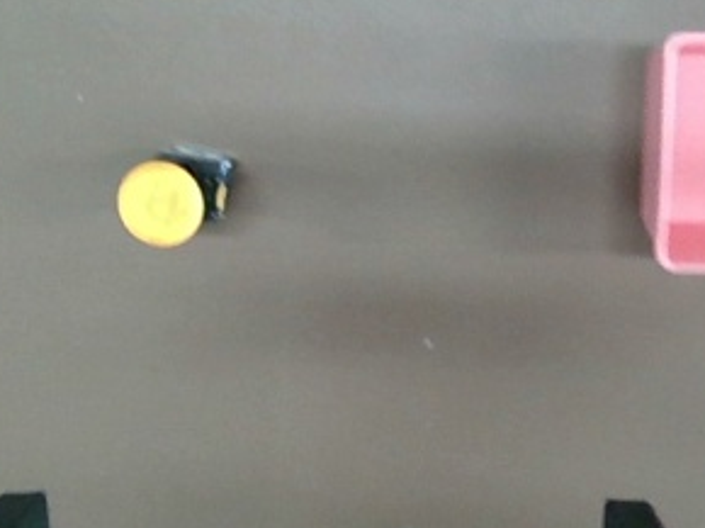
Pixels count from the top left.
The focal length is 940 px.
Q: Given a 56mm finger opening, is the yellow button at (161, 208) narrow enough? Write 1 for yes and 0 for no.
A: 1
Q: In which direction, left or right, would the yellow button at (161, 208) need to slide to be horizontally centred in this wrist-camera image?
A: right
